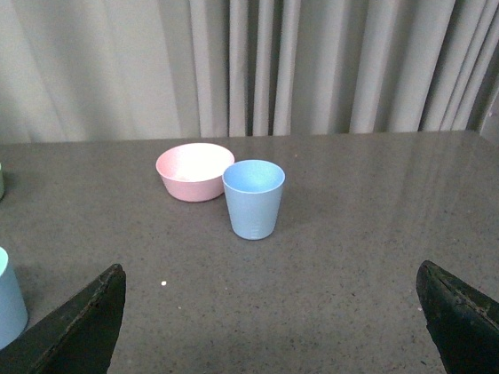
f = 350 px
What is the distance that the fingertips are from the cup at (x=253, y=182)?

0.371 m

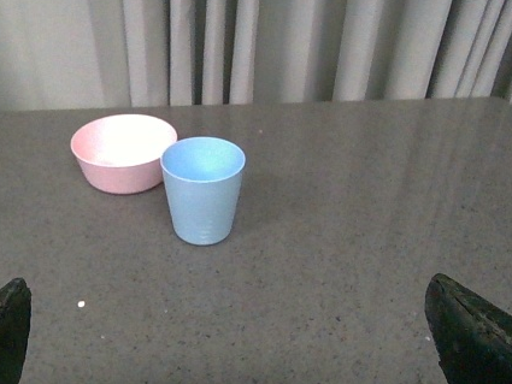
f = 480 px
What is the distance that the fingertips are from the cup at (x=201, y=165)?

0.371 m

